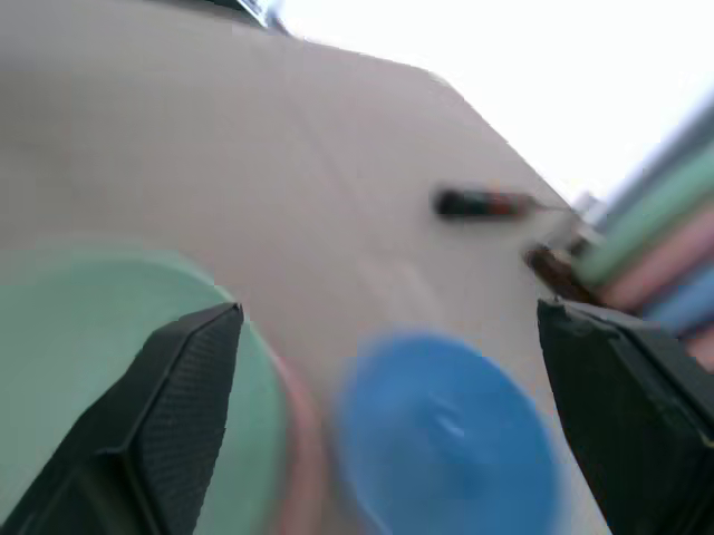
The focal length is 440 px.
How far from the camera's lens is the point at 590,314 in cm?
8.0

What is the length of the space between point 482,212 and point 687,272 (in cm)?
19.8

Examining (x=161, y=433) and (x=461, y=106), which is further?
(x=461, y=106)

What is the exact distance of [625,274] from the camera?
44.5 centimetres

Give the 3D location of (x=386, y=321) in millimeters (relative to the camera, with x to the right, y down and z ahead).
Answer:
(27, 42, 340)

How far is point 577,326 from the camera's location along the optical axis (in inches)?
3.21

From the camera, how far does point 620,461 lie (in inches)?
2.73

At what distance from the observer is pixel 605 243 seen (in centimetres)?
46.0

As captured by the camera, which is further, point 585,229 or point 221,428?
point 585,229

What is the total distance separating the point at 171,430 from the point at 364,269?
30.9 cm

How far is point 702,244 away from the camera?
1.243 ft

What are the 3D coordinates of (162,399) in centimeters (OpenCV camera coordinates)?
(-2.7, 1.9, 6.2)

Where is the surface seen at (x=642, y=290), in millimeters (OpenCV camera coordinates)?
(284, 22, 426)

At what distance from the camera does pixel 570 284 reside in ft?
1.488

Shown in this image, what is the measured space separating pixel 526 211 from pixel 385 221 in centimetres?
22.1

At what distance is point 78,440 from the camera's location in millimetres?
57

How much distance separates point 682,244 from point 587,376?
407mm

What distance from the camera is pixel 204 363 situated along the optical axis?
7.9 cm

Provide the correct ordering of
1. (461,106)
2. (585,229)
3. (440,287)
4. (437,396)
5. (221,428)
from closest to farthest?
(221,428) < (437,396) < (440,287) < (585,229) < (461,106)

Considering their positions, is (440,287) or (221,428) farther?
(440,287)

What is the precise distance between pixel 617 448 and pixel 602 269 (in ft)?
1.464

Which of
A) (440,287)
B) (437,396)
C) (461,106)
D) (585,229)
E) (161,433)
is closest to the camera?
(161,433)

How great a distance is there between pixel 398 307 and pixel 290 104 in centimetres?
29.1
